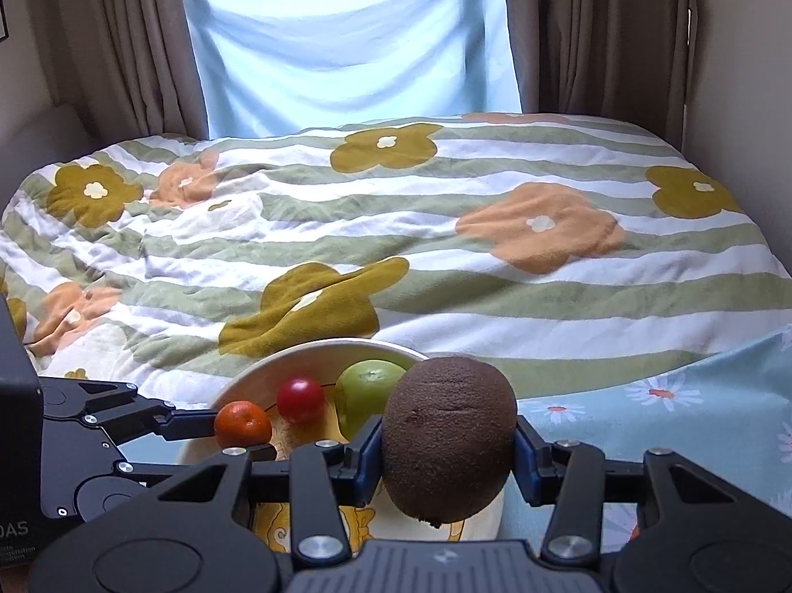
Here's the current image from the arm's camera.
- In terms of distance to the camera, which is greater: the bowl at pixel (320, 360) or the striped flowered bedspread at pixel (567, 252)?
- the striped flowered bedspread
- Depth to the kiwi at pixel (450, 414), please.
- ~117 millimeters
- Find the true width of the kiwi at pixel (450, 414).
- ~38 millimeters
